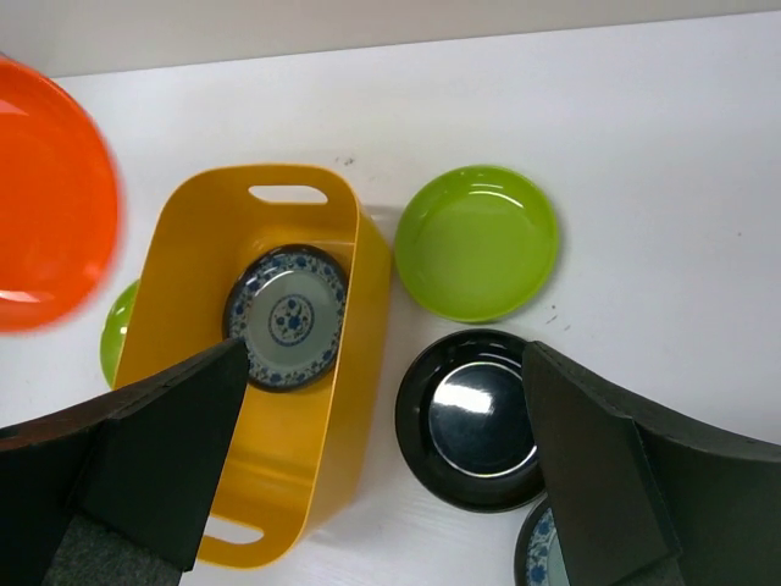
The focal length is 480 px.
How far does the camera sit from the orange plate at [61, 189]? (Unit: inches) 10.3 inches.
With the gripper opened to 3 inches, will the lime green plate at [478, 232] fit between the fingers? Answer yes or no. No.
Estimate the camera's range to the blue-and-white patterned plate at [286, 304]. (Unit: inches) 19.3 inches.
So how far away from us is the yellow plastic bin in this picture? (Unit: inches) 18.2 inches.
the depth at the lime green plate at [478, 232]? (Unit: inches) 17.9 inches.
